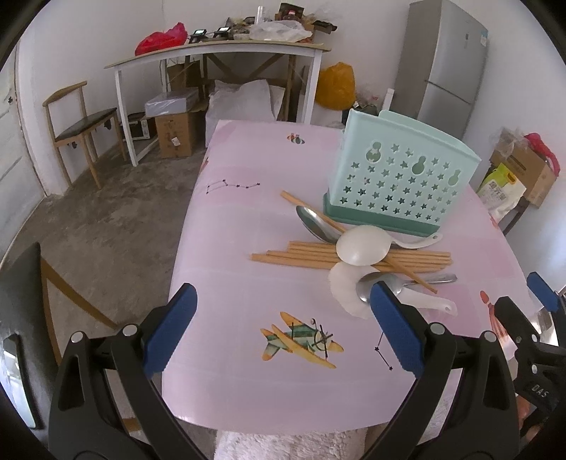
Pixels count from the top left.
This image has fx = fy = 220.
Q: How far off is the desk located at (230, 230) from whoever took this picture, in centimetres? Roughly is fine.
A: 24 centimetres
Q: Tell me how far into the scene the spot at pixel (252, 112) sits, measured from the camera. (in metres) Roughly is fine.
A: 1.34 metres
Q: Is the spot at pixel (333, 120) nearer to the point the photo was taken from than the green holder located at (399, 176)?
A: No
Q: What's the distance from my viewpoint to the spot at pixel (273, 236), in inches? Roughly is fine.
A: 10 inches
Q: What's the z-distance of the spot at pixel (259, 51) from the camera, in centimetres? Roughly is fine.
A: 71 centimetres
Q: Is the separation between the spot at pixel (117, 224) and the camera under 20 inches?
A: No
